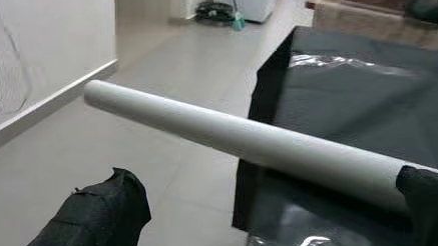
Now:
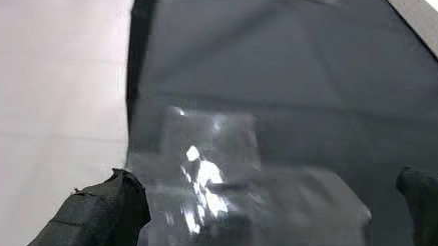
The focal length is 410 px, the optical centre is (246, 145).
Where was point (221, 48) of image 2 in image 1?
hidden
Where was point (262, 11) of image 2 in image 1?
[379, 107]
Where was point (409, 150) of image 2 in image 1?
out of view
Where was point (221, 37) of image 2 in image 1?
[338, 131]
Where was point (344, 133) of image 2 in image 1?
out of view
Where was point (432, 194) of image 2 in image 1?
on the gripper
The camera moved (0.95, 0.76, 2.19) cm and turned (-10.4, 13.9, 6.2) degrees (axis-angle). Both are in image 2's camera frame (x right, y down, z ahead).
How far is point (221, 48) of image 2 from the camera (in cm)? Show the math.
Match in image 1: hidden, so can't triangulate
Estimated depth ~ 33.0 cm
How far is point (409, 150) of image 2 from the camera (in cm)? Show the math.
Match in image 1: out of view, so can't triangulate
Estimated depth ~ 25.7 cm
